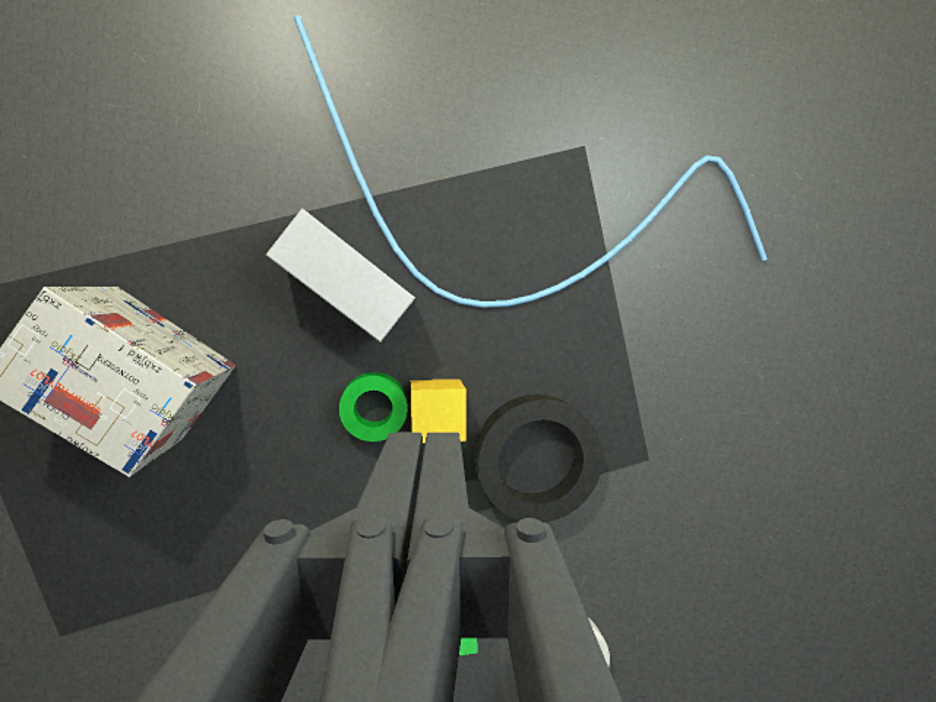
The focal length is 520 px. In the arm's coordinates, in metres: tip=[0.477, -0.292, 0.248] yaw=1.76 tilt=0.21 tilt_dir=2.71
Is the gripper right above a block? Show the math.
Block: pixel (340, 275)
Where the gripper would land: (406, 334)
Gap right in the image: about -0.047 m
Gap up in the image: about 0.050 m
Image right, in the arm's axes = (cos(yaw), sin(yaw)) = (cos(1.76), sin(1.76)) = (-0.188, 0.982)
Image up, in the arm's axes = (-sin(yaw), cos(yaw)) = (-0.982, -0.188)
Move = gap right * image right + gap up * image up = -0.047 * (-0.188, 0.982) + 0.050 * (-0.982, -0.188) = (-0.040, -0.056) m
Target = tip + move = (0.477, -0.292) + (-0.040, -0.056) = (0.437, -0.348) m
Length of the move = sqrt((-0.040)^2 + (-0.056)^2) = 0.069 m
Lined up (within 0.02 m)? 0.069 >= 0.02, so no
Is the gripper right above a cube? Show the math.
Cube: pixel (439, 407)
Where the gripper would land: (406, 334)
Gap right in the image: about 0.024 m
Gap up in the image: about -0.055 m
Image right, in the arm's axes = (cos(yaw), sin(yaw)) = (cos(1.76), sin(1.76)) = (-0.188, 0.982)
Image up, in the arm's axes = (-sin(yaw), cos(yaw)) = (-0.982, -0.188)
Move = gap right * image right + gap up * image up = 0.024 * (-0.188, 0.982) + (-0.055) * (-0.982, -0.188) = (0.049, 0.034) m
Target = tip + move = (0.477, -0.292) + (0.049, 0.034) = (0.526, -0.258) m
Length of the move = sqrt(0.049^2 + 0.034^2) = 0.060 m
Lined up (within 0.02 m)? 0.060 >= 0.02, so no
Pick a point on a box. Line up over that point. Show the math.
Box: pixel (107, 373)
Where the gripper would land: (406, 334)
Gap right in the image: about -0.195 m
Gap up in the image: about -0.013 m
Image right, in the arm's axes = (cos(yaw), sin(yaw)) = (cos(1.76), sin(1.76)) = (-0.188, 0.982)
Image up, in the arm's axes = (-sin(yaw), cos(yaw)) = (-0.982, -0.188)
Move = gap right * image right + gap up * image up = -0.195 * (-0.188, 0.982) + (-0.013) * (-0.982, -0.188) = (0.049, -0.189) m
Target = tip + move = (0.477, -0.292) + (0.049, -0.189) = (0.526, -0.481) m
Length of the move = sqrt(0.049^2 + (-0.189)^2) = 0.195 m
Lined up already (within 0.02 m)? 0.195 >= 0.02, so no
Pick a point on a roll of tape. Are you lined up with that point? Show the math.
Roll of tape: pixel (366, 426)
Where the gripper would land: (406, 334)
Gap right in the image: about -0.035 m
Gap up in the image: about -0.074 m
Image right, in the arm's axes = (cos(yaw), sin(yaw)) = (cos(1.76), sin(1.76)) = (-0.188, 0.982)
Image up, in the arm's axes = (-sin(yaw), cos(yaw)) = (-0.982, -0.188)
Move = gap right * image right + gap up * image up = -0.035 * (-0.188, 0.982) + (-0.074) * (-0.982, -0.188) = (0.079, -0.020) m
Target = tip + move = (0.477, -0.292) + (0.079, -0.020) = (0.556, -0.312) m
Length of the move = sqrt(0.079^2 + (-0.020)^2) = 0.081 m
Lined up (within 0.02 m)? 0.081 >= 0.02, so no
